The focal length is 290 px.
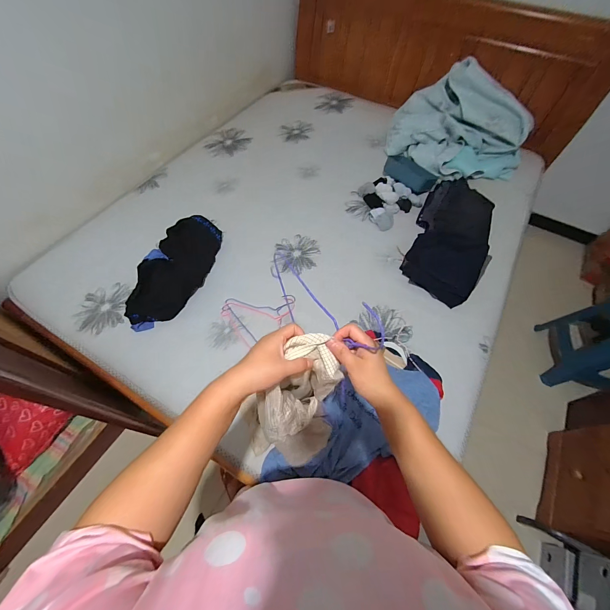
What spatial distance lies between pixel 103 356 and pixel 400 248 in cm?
123.9

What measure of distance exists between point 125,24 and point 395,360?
68.08 inches

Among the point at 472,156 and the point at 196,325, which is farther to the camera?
the point at 472,156

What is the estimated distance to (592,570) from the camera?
0.913m

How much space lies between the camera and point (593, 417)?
3.970 feet

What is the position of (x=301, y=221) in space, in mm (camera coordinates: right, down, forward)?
(-15, -390, 1341)

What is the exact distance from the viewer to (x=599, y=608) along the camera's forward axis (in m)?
0.854

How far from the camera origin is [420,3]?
57.75 inches

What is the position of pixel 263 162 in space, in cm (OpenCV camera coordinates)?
(-22.7, -77.3, 155.2)

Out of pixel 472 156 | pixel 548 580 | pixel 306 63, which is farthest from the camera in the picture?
pixel 306 63

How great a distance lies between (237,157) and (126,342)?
1.120 m

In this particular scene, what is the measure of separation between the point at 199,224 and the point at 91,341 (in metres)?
0.591

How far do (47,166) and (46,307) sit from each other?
2.005 feet

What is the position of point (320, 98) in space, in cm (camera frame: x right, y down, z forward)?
(9.8, -131.8, 182.8)

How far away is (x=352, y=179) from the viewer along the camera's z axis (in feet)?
4.815

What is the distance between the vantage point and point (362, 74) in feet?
5.804

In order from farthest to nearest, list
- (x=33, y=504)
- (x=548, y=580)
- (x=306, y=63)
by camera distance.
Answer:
(x=306, y=63) > (x=33, y=504) > (x=548, y=580)

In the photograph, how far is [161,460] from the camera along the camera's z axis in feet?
1.110

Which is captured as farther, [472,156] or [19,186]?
[472,156]

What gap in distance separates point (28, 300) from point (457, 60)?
7.555 feet

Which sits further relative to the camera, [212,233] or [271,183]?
[271,183]

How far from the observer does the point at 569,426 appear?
4.211 feet

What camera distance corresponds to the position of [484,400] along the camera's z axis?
153.5 centimetres
